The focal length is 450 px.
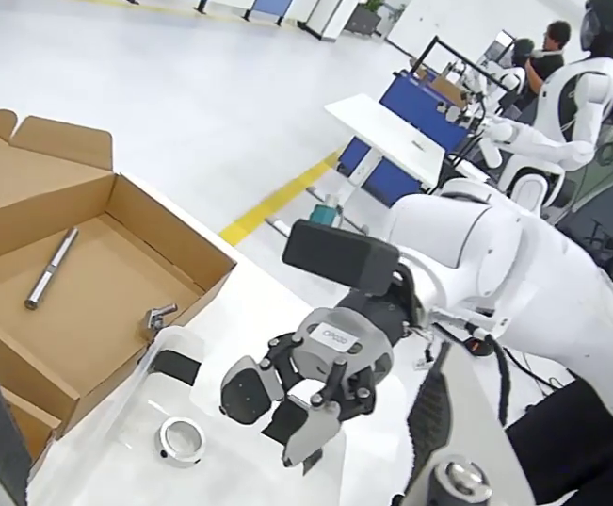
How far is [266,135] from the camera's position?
3.46 metres

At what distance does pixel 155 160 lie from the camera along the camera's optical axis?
229.8 cm

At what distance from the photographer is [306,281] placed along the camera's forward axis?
218.5 cm

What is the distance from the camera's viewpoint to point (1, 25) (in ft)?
8.17

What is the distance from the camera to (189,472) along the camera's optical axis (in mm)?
387

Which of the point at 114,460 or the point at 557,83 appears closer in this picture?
the point at 114,460

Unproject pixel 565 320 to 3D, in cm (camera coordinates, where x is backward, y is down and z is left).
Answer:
(-45.1, 6.2, -23.1)

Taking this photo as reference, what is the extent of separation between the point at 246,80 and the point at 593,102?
2.95 meters

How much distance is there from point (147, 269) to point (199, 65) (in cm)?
369.1

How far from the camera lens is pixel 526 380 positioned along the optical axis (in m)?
2.65

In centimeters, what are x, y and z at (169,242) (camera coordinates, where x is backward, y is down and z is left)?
(-61.0, -1.7, 18.7)

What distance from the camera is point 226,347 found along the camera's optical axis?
1.821ft

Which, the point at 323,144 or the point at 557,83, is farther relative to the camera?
the point at 323,144

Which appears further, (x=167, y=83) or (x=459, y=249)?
(x=167, y=83)

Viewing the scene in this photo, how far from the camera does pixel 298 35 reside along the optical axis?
6.38m

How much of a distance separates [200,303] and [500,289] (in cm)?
31.3

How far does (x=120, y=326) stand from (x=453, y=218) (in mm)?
348
